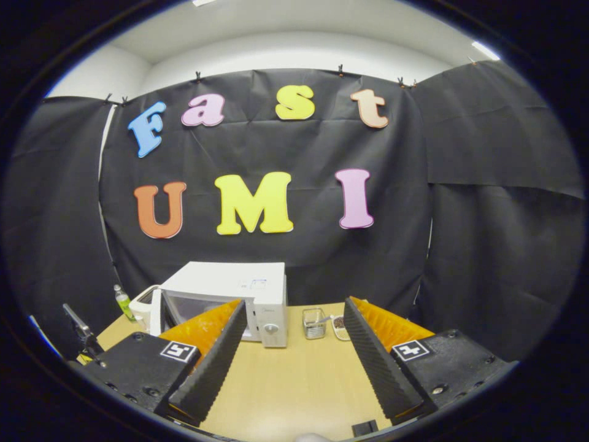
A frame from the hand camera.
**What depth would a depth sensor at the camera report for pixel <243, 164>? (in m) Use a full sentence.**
Pixel <243, 164> appears at a camera distance of 0.832 meters.

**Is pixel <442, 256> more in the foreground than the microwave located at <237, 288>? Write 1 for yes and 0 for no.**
0

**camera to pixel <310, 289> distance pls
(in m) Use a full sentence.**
Relative to the camera, pixel <310, 289> sits at a depth of 0.909 meters.

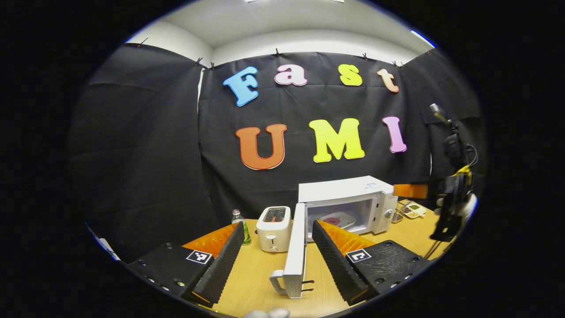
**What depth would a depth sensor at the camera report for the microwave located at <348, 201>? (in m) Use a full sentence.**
The microwave located at <348, 201> appears at a camera distance of 0.421 meters.

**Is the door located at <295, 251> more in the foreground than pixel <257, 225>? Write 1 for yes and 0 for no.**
1

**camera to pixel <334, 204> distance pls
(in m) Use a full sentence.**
Relative to the camera, pixel <334, 204> sits at a depth of 0.427 meters.

